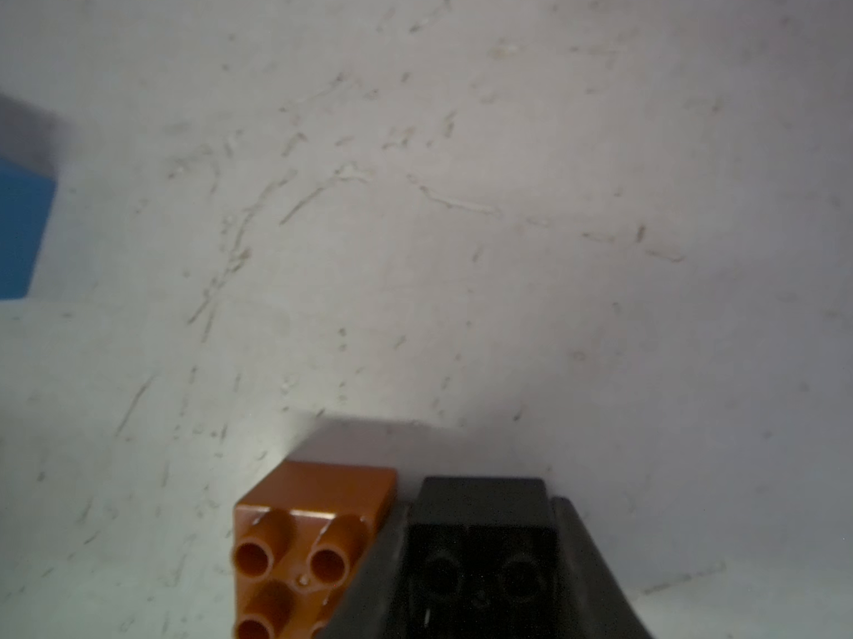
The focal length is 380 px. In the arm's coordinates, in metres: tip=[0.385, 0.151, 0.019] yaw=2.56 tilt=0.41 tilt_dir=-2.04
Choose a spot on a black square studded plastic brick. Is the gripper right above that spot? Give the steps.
Black square studded plastic brick: at (482, 531)
Spot straight below the gripper: (480, 522)
Offset right in the image ≈ 0.002 m
Offset up in the image ≈ 0.008 m (as if seen from straight overhead; perspective puts the point's pixel below the landing spot)
Image right, in the arm's axes = (cos(yaw), sin(yaw)) = (cos(2.56), sin(2.56)) = (-0.836, 0.549)
Image up, in the arm's axes = (-sin(yaw), cos(yaw)) = (-0.549, -0.836)
Move = offset right · image right + offset up · image up = 0.002 · (-0.836, 0.549) + 0.008 · (-0.549, -0.836) = (-0.006, -0.006) m
Target = tip + move = (0.385, 0.151) + (-0.006, -0.006) = (0.379, 0.145) m
Distance to move = √((-0.006)² + (-0.006)²) = 0.008 m
Lined up (within 0.02 m)? 0.008 < 0.02, so yes
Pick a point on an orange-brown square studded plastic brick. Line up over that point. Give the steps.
Orange-brown square studded plastic brick: at (311, 519)
Spot straight below the gripper: (480, 522)
Offset right in the image ≈ -0.037 m
Offset up in the image ≈ 0.007 m
Image right, in the arm's axes = (cos(yaw), sin(yaw)) = (cos(2.56), sin(2.56)) = (-0.836, 0.549)
Image up, in the arm's axes = (-sin(yaw), cos(yaw)) = (-0.549, -0.836)
Move = offset right · image right + offset up · image up = -0.037 · (-0.836, 0.549) + 0.007 · (-0.549, -0.836) = (0.027, -0.026) m
Target = tip + move = (0.385, 0.151) + (0.027, -0.026) = (0.412, 0.125) m
Distance to move = √(0.027² + (-0.026)²) = 0.037 m
Lined up before moving (within 0.02 m)? 0.037 ≥ 0.02, so no
